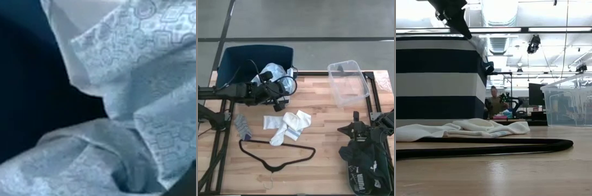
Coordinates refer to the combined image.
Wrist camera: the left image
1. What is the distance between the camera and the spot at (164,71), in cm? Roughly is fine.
Approximately 15 centimeters.
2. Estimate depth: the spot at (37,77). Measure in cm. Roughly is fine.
Estimated at 35 centimeters.
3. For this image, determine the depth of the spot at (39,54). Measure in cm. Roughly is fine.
Somewhere near 34 centimeters.
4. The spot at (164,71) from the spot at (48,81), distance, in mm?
It comes to 215 millimeters.
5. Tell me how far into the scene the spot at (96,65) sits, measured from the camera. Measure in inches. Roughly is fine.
Roughly 7 inches from the viewpoint.
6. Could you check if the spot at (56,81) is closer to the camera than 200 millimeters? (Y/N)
N
